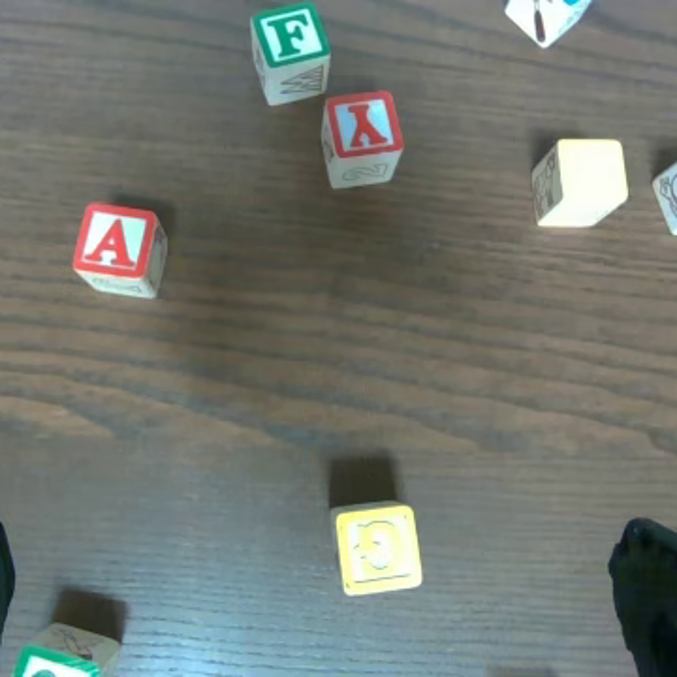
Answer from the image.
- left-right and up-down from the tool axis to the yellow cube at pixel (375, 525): right: 3 cm, down: 9 cm
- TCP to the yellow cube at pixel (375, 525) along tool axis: 11 cm
